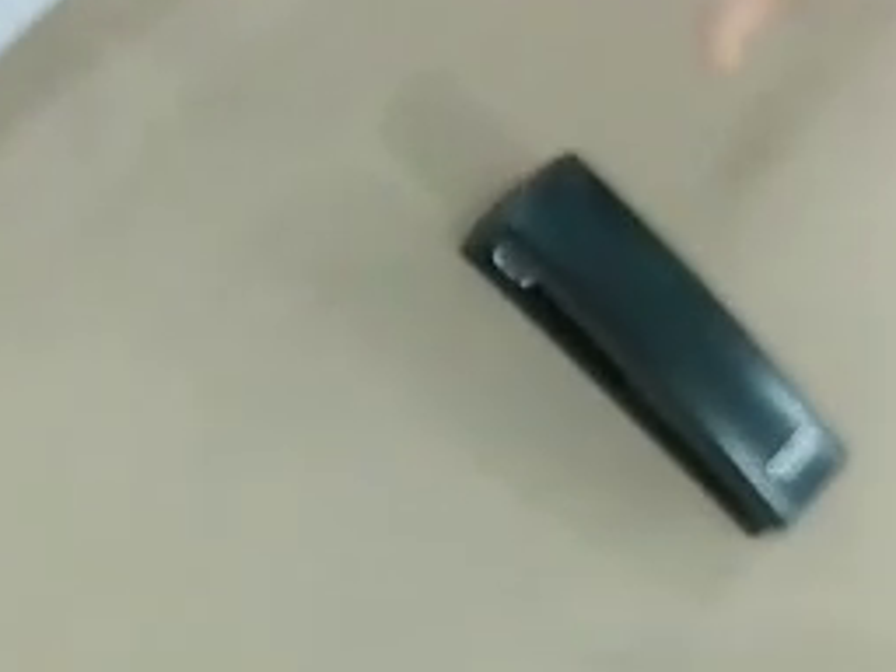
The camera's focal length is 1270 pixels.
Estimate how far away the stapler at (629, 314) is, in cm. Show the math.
True span ≈ 11.4 cm
Edge pixels: (505, 190), (815, 500)
Span in the image = √((815 − 505)² + (500 − 190)²) = 438 px
Depth = focal length × true span ÷ span in the image = 1270 × 11.4 ÷ 438 = 33.1 cm
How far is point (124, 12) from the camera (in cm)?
37.6
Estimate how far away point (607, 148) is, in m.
0.360
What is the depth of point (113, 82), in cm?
37.5
